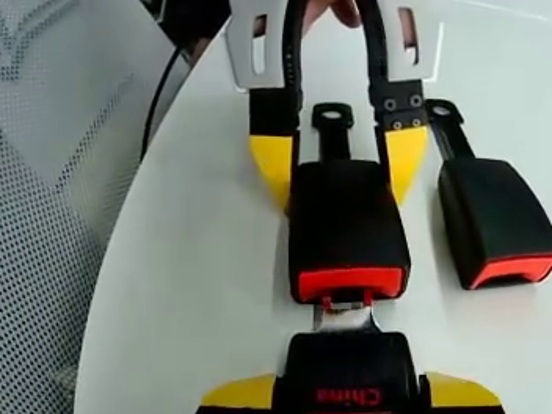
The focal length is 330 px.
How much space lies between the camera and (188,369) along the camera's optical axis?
0.136m

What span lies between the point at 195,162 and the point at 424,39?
0.160m

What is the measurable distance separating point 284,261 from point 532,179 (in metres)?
0.173

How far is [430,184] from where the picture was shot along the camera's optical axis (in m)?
0.182

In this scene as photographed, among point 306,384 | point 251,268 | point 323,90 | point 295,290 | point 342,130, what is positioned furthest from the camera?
point 323,90

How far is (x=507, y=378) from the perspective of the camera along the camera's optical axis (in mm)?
109

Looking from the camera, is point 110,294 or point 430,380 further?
point 110,294

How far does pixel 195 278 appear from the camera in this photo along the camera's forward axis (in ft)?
0.545

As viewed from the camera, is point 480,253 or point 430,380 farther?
point 480,253

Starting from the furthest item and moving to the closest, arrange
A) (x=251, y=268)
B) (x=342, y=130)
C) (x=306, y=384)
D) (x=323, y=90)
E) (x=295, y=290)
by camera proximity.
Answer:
(x=323, y=90), (x=342, y=130), (x=251, y=268), (x=295, y=290), (x=306, y=384)

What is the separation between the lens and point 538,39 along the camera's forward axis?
303 millimetres

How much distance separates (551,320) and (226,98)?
0.279 metres

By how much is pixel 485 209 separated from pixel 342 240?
7.2 cm

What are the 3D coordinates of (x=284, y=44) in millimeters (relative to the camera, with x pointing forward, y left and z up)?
(132, -1, 70)

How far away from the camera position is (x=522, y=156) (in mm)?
187

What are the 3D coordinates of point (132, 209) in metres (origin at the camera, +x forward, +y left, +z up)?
(0.204, 0.094, 0.000)

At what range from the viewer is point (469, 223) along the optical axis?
13.3cm

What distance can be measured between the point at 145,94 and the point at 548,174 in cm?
32.3

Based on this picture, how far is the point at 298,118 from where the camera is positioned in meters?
0.151

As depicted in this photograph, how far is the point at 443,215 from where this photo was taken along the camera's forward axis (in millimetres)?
168

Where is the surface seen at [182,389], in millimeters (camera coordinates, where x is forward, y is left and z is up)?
(130, 46, -80)

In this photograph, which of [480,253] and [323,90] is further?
[323,90]

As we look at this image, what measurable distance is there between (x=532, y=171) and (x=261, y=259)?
190 mm
